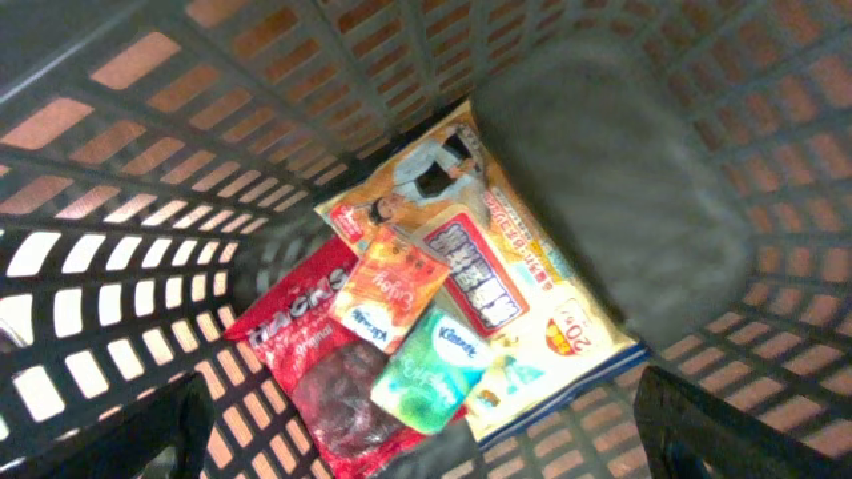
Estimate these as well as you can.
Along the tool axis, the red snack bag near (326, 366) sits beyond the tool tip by 16.2 cm.
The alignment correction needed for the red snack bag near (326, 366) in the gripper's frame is 7.0 cm to the left and 14.0 cm down.
